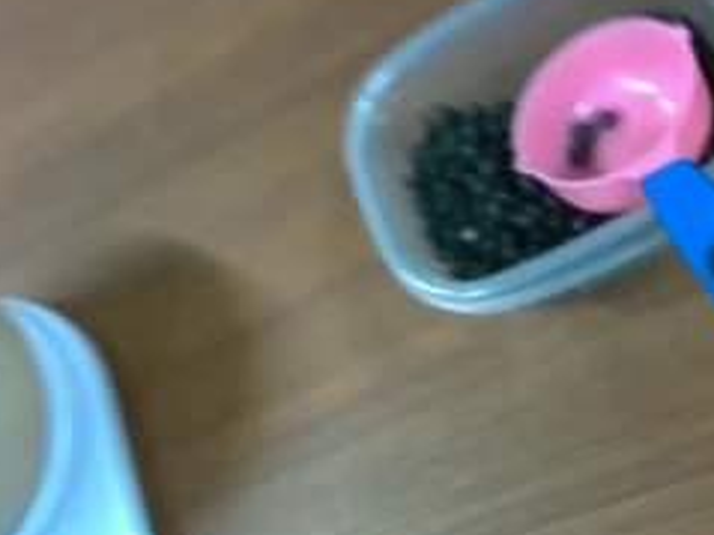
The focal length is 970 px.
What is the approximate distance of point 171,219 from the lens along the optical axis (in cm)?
51.9

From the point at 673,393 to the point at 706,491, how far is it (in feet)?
0.137

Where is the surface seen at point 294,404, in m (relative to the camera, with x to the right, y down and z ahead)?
(-0.027, 0.064, 0.455)

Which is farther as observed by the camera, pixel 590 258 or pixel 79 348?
pixel 79 348

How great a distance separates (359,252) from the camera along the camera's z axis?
0.462 meters

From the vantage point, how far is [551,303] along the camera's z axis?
1.345 feet

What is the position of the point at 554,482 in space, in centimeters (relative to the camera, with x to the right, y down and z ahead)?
(8.1, 8.8, 38.7)

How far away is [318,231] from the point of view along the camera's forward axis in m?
0.476

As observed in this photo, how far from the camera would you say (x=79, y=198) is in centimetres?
55.3

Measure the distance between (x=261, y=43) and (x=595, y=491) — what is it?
0.290 metres

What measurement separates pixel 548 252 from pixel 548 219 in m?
0.015

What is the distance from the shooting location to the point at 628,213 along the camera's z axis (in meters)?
0.330

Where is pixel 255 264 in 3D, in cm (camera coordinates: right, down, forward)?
(-4.7, -0.1, 48.8)

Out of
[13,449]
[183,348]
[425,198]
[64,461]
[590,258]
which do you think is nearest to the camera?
[590,258]

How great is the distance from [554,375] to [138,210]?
243 mm

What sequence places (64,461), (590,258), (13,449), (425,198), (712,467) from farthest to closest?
1. (64,461)
2. (13,449)
3. (425,198)
4. (712,467)
5. (590,258)

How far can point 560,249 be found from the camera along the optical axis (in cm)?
33.6

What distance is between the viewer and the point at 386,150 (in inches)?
15.64

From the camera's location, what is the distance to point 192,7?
55.6 cm

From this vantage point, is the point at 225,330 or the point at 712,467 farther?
the point at 225,330

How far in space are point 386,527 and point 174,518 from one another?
0.358 ft

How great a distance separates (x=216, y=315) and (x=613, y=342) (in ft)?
0.650

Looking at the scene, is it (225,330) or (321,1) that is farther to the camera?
(321,1)
